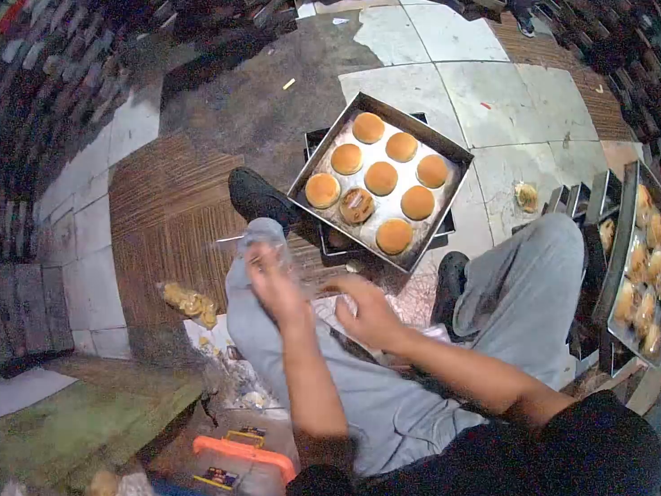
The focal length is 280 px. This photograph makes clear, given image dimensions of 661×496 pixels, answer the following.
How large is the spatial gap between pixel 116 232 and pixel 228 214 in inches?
25.02

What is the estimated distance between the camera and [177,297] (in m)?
0.931

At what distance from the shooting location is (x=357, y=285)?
0.422 metres

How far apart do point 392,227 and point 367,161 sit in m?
0.220

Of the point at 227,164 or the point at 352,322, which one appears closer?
the point at 352,322

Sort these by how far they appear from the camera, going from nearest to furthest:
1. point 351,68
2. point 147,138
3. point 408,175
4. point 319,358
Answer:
point 319,358, point 408,175, point 351,68, point 147,138

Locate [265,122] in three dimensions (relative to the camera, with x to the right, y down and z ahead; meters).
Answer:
(-0.244, -0.463, 0.928)

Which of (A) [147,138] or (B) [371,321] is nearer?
(B) [371,321]

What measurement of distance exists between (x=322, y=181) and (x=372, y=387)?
0.581m

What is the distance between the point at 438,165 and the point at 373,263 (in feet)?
1.219

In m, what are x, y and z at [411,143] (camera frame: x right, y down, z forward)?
(0.246, -0.325, 0.782)

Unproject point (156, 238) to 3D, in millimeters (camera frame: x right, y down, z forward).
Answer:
(-710, -41, 961)

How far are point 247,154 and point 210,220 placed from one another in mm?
274

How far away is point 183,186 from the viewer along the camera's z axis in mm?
959

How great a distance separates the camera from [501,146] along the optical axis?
816 mm

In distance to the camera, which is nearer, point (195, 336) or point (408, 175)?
point (408, 175)

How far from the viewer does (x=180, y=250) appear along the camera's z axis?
94.6 centimetres

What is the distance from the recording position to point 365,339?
386mm

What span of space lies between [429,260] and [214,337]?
83.0cm

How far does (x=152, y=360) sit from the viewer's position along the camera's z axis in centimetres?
92.4

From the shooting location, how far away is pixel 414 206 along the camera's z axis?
2.575 feet

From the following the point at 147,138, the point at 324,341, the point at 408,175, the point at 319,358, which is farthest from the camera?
the point at 147,138

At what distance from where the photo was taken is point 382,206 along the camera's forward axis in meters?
0.803
